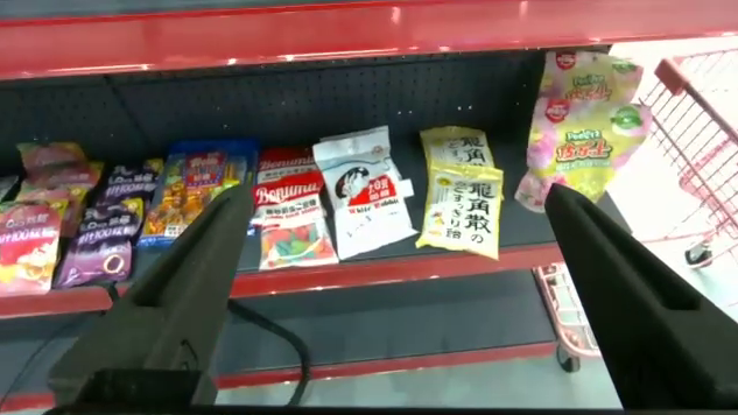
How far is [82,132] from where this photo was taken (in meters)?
0.719

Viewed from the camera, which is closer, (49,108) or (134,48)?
(134,48)

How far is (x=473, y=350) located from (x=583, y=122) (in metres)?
0.592

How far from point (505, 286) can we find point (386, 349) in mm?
356

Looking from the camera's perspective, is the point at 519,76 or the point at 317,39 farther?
the point at 519,76

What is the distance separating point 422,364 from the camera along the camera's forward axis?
3.066 feet

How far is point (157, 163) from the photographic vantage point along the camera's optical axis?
0.729 m

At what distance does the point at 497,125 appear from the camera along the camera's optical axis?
2.640ft

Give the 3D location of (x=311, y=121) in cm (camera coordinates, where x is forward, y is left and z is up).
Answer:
(75.5, 11.2, 16.8)

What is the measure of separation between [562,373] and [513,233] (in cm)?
57.9

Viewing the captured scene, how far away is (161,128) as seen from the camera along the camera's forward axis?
72.8 cm

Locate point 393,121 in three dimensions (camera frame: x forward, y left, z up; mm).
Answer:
(776, -49, 172)

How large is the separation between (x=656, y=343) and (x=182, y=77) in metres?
0.735

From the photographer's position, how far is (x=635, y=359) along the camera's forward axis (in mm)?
81

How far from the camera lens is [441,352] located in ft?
3.032

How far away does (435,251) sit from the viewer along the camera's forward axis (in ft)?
2.071

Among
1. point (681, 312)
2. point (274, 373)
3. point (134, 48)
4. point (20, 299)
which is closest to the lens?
point (681, 312)

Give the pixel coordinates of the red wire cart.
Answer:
(702, 127)
